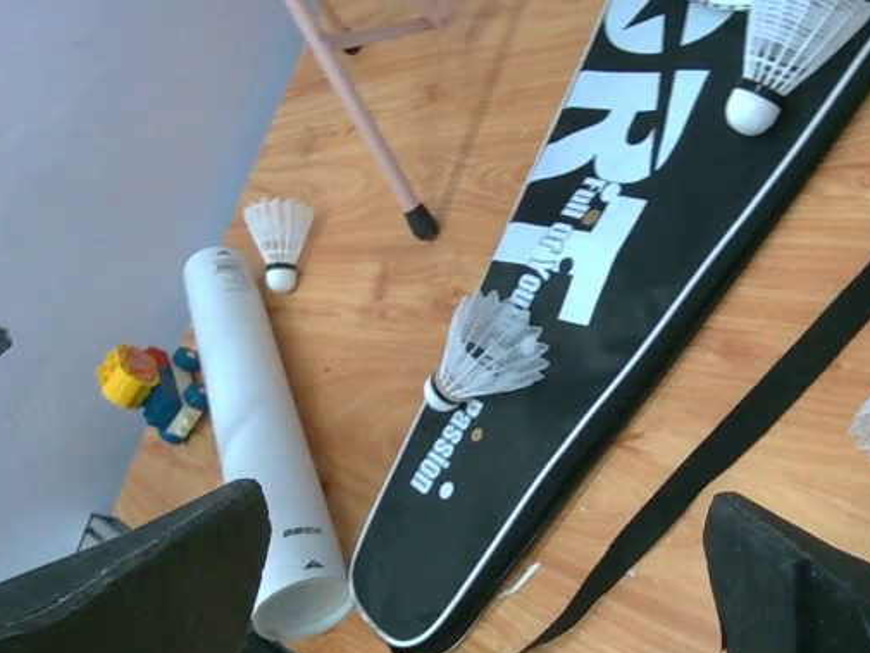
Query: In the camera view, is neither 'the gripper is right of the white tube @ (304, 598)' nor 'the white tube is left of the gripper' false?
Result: yes
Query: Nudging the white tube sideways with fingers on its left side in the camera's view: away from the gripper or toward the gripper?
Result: toward the gripper
